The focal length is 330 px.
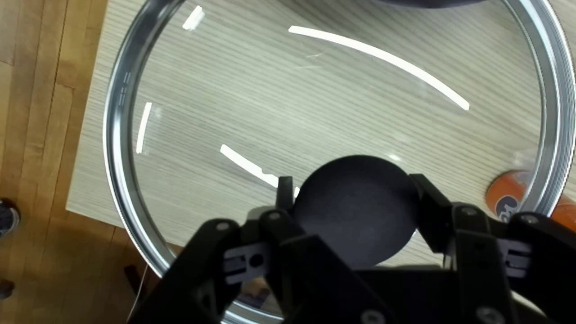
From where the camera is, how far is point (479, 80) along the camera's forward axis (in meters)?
0.298

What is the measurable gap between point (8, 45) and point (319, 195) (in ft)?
3.937

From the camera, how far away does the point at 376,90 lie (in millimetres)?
299

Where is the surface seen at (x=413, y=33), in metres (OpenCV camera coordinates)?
(0.104, -0.106, 0.278)

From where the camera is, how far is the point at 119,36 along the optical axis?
0.897 feet

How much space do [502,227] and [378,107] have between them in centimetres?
19.9

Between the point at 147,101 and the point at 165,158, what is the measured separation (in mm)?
59

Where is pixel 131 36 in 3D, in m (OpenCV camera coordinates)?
(-0.087, -0.067, 0.179)

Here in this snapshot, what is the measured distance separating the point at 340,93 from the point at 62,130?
111.0cm

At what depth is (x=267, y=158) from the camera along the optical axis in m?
0.328

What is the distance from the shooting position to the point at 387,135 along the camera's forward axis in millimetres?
319

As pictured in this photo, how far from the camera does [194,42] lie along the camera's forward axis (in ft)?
0.909

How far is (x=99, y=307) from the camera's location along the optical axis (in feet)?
4.633

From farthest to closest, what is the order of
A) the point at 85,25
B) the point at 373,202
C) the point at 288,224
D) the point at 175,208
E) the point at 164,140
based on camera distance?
the point at 85,25, the point at 175,208, the point at 164,140, the point at 373,202, the point at 288,224

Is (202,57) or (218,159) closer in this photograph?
(202,57)

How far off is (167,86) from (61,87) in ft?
3.112

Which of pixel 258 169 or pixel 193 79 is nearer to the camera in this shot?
pixel 193 79

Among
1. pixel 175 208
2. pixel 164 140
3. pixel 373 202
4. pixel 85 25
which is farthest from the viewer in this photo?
pixel 85 25

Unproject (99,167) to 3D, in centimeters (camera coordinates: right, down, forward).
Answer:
(-19.0, 0.9, 32.7)

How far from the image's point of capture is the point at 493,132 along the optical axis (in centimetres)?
32.1

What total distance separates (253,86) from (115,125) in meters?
0.132

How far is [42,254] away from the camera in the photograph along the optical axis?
127.6 centimetres

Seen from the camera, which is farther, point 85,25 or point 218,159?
point 85,25
